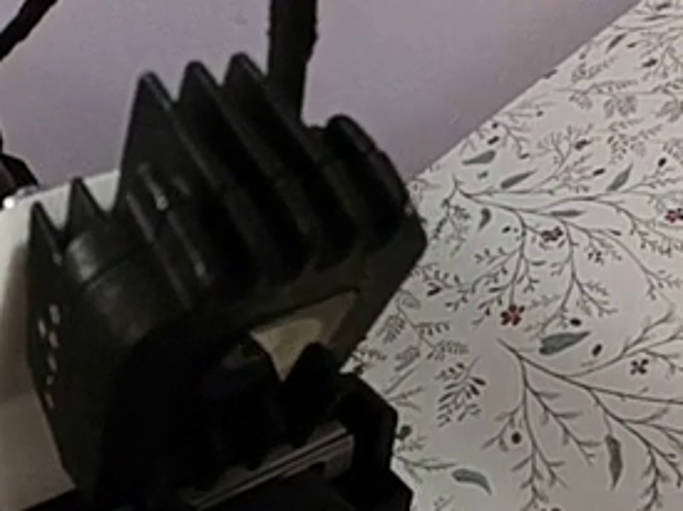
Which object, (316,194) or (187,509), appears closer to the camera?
(316,194)

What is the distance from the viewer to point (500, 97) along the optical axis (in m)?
0.823

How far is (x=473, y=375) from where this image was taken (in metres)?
0.518

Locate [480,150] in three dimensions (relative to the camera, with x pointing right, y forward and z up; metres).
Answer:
(0.120, 0.727, 0.092)

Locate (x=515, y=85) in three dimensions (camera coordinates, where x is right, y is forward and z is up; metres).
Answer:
(0.172, 0.825, 0.171)

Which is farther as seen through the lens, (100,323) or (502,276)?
(502,276)

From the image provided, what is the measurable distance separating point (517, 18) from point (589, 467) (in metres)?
0.517

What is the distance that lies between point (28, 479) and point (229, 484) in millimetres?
34

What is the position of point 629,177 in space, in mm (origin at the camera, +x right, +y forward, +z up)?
(205, 581, 58)

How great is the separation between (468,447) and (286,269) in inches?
16.64

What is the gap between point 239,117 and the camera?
77 millimetres

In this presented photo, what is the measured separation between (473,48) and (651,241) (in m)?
0.341

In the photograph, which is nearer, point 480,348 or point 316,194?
point 316,194

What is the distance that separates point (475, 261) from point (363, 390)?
461mm

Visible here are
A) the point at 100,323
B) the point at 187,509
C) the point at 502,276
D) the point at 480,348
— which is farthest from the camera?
the point at 502,276

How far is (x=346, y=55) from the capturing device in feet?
2.454

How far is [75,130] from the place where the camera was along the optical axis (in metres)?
0.680

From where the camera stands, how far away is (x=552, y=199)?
0.613 meters

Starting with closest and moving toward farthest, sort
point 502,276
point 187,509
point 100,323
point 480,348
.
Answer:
point 100,323
point 187,509
point 480,348
point 502,276

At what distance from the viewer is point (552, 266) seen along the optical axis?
55.5 centimetres

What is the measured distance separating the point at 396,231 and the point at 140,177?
0.080ft

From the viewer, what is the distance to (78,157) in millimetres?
689

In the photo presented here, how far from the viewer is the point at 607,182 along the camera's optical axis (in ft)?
1.944
